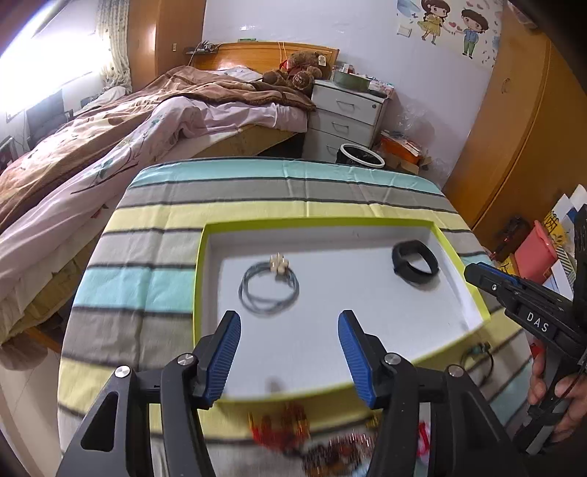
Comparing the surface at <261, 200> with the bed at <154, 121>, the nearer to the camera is the surface at <261, 200>.
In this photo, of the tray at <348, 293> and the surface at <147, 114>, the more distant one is the surface at <147, 114>.
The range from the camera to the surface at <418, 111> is 44.1 inches.
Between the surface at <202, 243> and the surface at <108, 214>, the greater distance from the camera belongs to the surface at <108, 214>.
